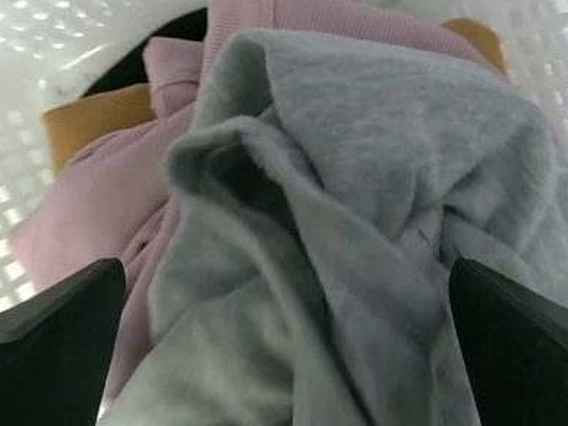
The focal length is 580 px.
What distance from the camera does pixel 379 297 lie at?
12.1 cm

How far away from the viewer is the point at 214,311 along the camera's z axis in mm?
144

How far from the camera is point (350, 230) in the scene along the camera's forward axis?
119 millimetres

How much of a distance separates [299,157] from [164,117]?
0.238ft

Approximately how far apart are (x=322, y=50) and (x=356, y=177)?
33mm

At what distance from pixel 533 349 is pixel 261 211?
0.210ft

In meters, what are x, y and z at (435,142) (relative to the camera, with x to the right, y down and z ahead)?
(0.035, -0.016, 0.132)

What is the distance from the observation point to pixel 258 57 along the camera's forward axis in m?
0.137

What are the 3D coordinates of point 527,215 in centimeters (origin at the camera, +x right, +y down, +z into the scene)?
(6.0, 0.1, 14.1)

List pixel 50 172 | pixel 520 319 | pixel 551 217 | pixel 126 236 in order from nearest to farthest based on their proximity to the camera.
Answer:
pixel 520 319, pixel 551 217, pixel 126 236, pixel 50 172

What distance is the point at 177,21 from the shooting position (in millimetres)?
262

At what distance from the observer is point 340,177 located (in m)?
0.123

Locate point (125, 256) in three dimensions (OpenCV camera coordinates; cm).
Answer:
(-4.9, 1.3, 17.8)

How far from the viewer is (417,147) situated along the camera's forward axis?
5.03 inches

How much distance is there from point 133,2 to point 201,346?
0.160 m

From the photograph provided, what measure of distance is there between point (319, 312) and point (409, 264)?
2.2 centimetres

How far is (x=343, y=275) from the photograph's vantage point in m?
0.120

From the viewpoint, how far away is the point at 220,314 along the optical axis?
143 mm

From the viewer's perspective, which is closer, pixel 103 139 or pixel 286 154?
pixel 286 154

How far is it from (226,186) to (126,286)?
0.046m

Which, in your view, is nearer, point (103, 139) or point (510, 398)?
point (510, 398)

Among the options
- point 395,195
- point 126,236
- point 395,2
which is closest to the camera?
point 395,195

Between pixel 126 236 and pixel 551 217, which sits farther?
pixel 126 236
